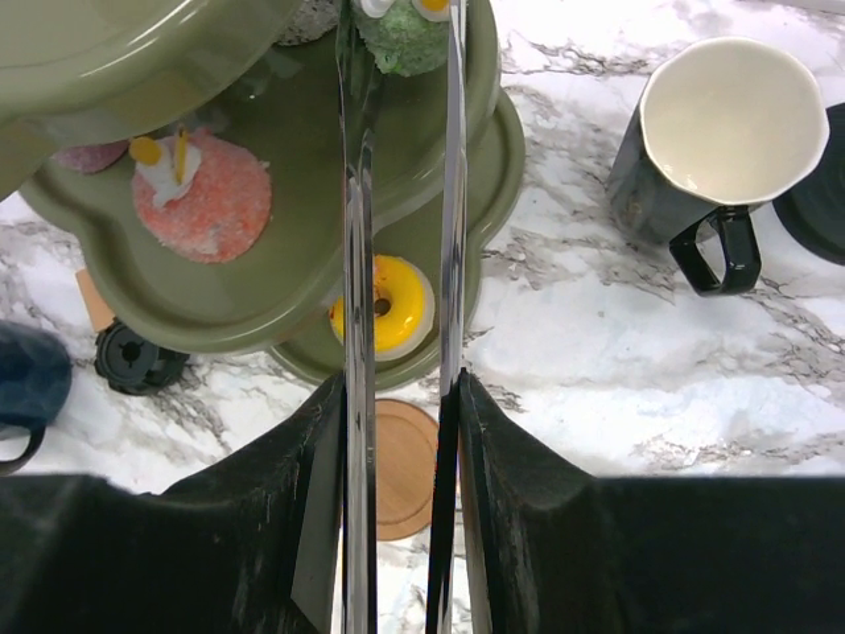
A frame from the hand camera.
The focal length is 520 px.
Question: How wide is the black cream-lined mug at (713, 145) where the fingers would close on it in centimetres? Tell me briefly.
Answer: 7.4 cm or so.

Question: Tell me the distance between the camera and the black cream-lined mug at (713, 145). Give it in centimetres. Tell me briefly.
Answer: It's about 23.7 cm away.

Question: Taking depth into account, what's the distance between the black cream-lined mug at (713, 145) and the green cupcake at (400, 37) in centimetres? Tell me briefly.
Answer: I get 15.5 cm.

